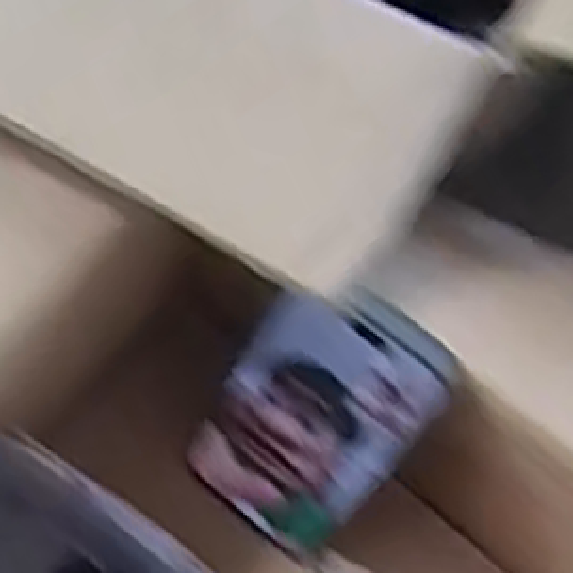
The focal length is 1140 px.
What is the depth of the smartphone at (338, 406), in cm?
46.0
